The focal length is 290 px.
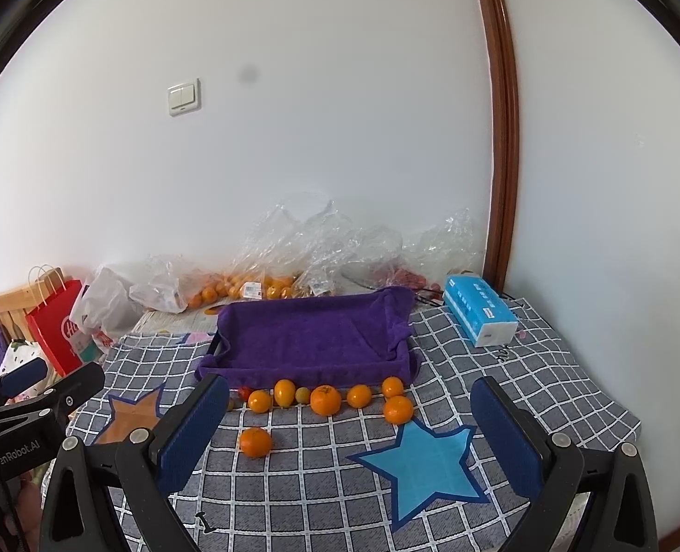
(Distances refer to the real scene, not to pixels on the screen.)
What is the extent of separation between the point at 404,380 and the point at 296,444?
0.182 meters

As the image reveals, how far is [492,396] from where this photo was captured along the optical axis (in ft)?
0.281

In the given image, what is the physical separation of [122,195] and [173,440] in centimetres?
83.0

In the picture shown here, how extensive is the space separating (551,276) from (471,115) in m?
0.445

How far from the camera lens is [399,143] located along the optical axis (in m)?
0.623

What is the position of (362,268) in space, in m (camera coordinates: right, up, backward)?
(0.046, 0.016, -0.597)

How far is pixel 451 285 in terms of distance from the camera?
53.7cm

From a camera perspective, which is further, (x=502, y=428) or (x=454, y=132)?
(x=454, y=132)

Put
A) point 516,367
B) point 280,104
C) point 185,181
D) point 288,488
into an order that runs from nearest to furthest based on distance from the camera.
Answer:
point 288,488
point 516,367
point 280,104
point 185,181

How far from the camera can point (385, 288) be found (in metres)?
0.587

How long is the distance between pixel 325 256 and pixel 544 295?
1.715ft

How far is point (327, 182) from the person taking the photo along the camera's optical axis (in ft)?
2.148

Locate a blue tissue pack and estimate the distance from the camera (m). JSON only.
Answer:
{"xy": [479, 315], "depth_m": 0.438}

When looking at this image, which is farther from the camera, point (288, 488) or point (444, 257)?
point (444, 257)

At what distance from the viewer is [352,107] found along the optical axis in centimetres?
58.1

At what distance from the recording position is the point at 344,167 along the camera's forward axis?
642mm

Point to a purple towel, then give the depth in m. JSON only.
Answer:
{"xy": [312, 336], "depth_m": 0.514}

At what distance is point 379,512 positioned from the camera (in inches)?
8.87

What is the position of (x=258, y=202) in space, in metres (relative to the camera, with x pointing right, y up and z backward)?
(-0.199, 0.181, -0.660)
